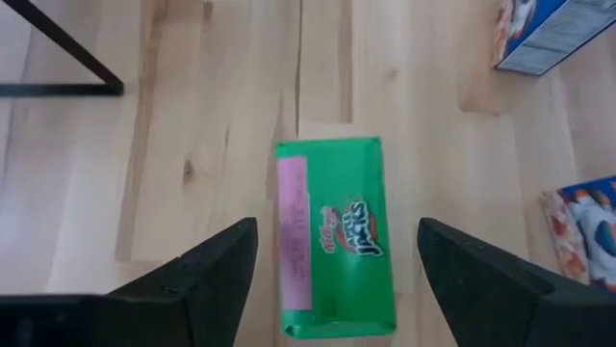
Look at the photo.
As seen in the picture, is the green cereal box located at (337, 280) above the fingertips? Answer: No
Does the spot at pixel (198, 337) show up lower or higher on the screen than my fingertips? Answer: Lower
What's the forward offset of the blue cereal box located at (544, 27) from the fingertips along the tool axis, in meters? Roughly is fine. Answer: About 0.14 meters
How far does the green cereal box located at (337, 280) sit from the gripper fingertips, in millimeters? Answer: About 17 millimeters
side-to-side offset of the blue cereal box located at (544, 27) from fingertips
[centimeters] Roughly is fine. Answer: Right by 15 centimeters
